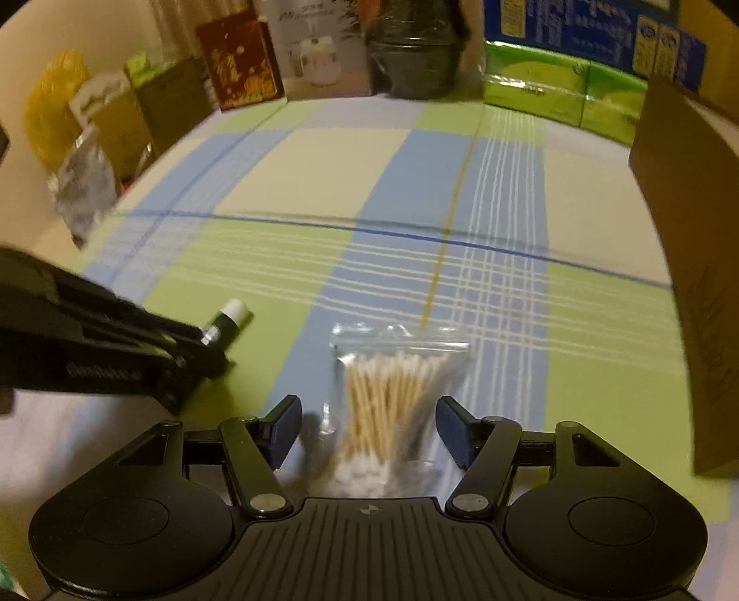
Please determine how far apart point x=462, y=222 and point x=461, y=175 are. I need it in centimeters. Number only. 6.7
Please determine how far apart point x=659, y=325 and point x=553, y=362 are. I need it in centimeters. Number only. 9.7
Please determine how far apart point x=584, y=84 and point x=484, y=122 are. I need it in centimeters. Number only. 14.5
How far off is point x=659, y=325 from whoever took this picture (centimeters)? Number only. 17.6
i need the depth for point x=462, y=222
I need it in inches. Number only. 9.7
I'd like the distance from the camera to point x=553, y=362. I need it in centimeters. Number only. 17.5
